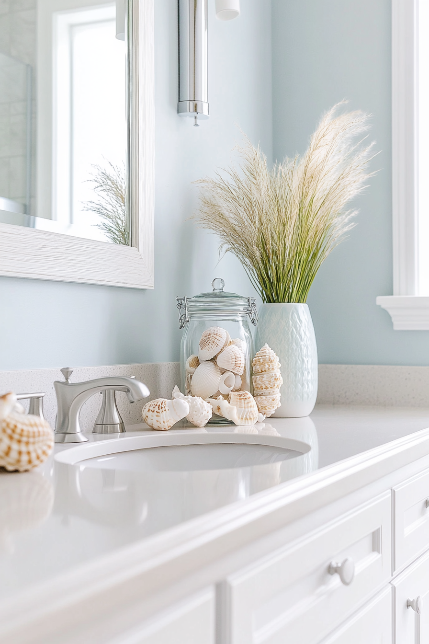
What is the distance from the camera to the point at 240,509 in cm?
54

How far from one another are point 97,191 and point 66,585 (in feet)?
2.94

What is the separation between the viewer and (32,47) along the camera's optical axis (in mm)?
1019

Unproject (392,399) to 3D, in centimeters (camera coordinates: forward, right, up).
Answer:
(167, 49, -21)

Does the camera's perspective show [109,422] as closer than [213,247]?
Yes

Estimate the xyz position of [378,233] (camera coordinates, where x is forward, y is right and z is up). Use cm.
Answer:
(174, 47, 25)

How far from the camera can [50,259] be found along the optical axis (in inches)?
40.4

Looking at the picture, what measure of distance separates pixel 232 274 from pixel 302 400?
443 mm

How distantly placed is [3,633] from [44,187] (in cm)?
82

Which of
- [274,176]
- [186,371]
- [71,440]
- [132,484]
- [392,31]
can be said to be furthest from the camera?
[392,31]

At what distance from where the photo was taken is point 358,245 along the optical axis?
1766 millimetres

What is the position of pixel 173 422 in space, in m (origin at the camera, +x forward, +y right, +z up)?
(1.08, -0.07, -0.18)

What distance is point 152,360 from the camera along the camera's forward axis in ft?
4.33

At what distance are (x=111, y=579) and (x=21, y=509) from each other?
0.59ft

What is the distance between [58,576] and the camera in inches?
14.8

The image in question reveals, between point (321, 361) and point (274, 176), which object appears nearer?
point (274, 176)

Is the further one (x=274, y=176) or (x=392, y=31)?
(x=392, y=31)

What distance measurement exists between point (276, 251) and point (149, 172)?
344mm

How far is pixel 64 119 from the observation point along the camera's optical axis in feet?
3.56

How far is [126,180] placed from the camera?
1.24 m

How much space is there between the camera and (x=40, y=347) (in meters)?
1.03

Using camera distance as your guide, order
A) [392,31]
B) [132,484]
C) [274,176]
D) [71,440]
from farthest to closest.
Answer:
[392,31] → [274,176] → [71,440] → [132,484]

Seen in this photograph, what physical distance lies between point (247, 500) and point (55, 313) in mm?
615
